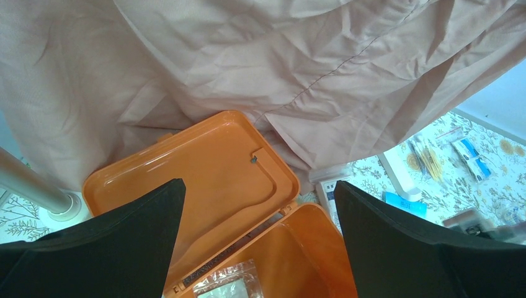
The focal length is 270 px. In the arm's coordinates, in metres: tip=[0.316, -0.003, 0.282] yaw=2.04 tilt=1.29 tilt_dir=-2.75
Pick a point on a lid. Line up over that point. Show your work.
Lid: at (240, 180)
Spot straight below the gripper: (222, 227)
Offset right in the image ~ 0.020 m
Offset up in the image ~ 0.060 m
Image right, in the arm's axes = (cos(yaw), sin(yaw)) = (cos(2.04), sin(2.04)) = (-0.452, 0.892)
Image up, in the arm's axes = (-sin(yaw), cos(yaw)) = (-0.892, -0.452)
Move = offset right * image right + offset up * image up = 0.020 * (-0.452, 0.892) + 0.060 * (-0.892, -0.452) = (-0.063, -0.009) m
New position = tip + move = (0.316, -0.003) + (-0.063, -0.009) = (0.253, -0.012) m
Length of the move = sqrt((-0.063)**2 + (-0.009)**2) = 0.064 m
Lined up to begin with (within 0.02 m)? 0.064 >= 0.02, so no
